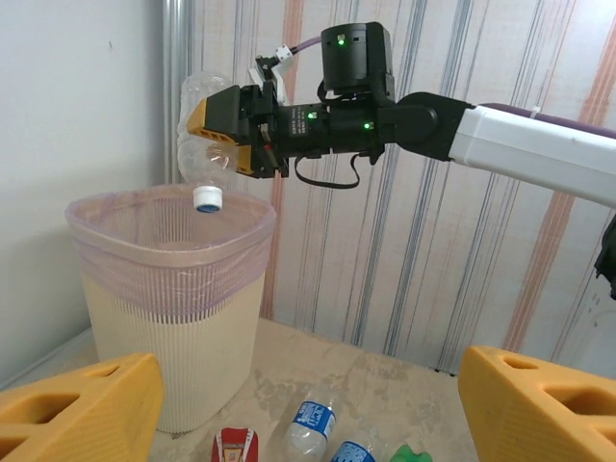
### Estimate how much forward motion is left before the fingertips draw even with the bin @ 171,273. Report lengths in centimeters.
29.2 cm

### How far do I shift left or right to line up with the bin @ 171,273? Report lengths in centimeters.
Left: 15.4 cm

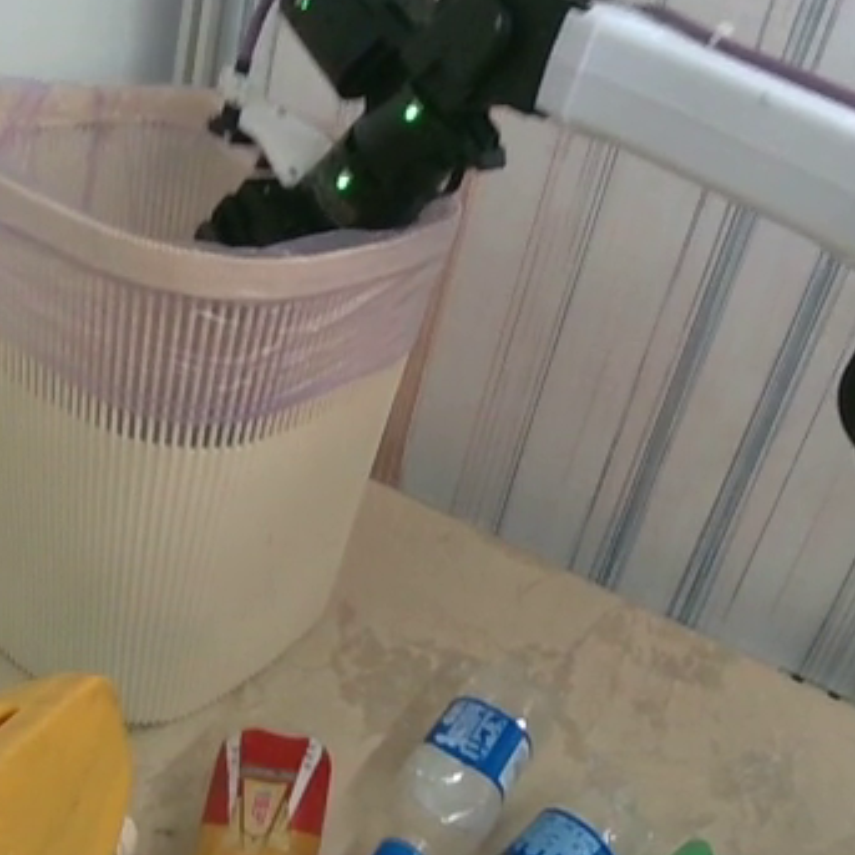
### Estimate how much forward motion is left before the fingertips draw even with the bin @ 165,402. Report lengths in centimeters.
32.0 cm

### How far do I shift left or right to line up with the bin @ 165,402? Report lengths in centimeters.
Left: 15.3 cm

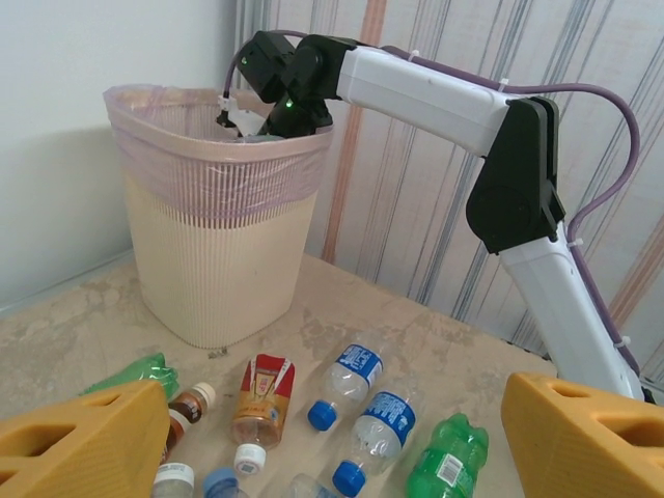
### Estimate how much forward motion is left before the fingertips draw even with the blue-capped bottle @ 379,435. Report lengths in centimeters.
22.8 cm

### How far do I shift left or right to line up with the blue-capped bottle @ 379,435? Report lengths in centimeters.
Right: 5.2 cm

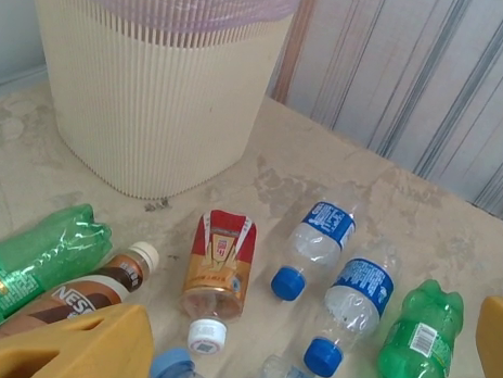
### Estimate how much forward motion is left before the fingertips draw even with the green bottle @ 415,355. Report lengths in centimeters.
18.5 cm

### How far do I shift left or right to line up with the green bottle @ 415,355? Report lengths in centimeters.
Right: 9.2 cm

